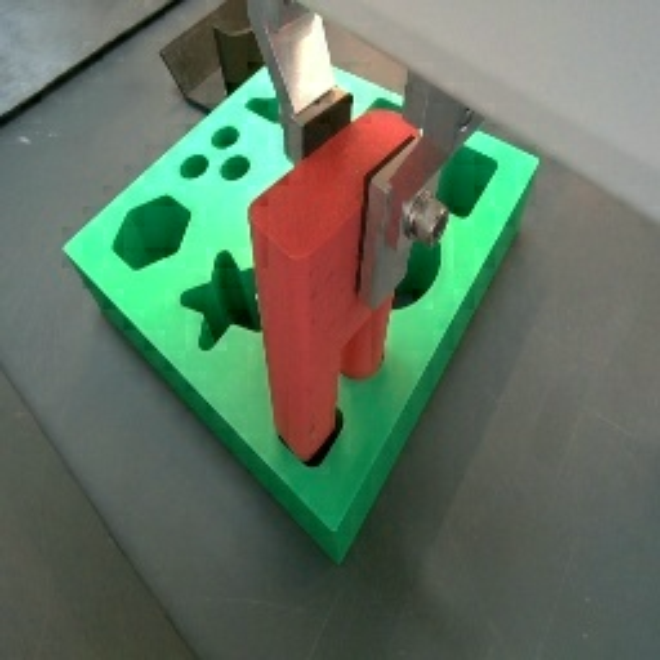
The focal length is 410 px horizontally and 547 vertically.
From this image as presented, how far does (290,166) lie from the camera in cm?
28.6

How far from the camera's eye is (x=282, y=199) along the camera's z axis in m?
0.119

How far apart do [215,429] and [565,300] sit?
242 mm

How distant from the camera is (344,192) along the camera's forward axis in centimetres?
12.0

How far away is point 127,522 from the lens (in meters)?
0.232

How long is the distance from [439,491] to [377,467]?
0.051m

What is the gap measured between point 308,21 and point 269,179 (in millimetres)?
163

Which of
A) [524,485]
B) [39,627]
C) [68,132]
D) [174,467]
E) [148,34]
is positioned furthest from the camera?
[148,34]

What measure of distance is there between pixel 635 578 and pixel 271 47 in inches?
9.59

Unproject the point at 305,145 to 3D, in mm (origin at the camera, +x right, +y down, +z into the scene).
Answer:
(-5, -45, 129)

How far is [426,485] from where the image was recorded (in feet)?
0.747

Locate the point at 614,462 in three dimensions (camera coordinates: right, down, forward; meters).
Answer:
(0.165, 0.055, 0.225)

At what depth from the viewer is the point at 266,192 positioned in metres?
0.121

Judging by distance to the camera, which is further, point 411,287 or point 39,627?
point 411,287

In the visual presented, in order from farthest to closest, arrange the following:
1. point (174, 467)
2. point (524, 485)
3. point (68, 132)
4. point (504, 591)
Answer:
point (68, 132) → point (174, 467) → point (524, 485) → point (504, 591)

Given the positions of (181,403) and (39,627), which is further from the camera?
(181,403)

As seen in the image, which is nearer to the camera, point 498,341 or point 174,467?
point 174,467

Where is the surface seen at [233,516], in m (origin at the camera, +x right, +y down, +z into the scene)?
(-0.050, 0.078, 0.228)

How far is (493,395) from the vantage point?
0.249 metres

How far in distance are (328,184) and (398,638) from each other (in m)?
0.167

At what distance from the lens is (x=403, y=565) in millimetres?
210

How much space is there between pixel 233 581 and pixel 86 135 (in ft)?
1.244

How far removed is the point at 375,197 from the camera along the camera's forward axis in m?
0.114
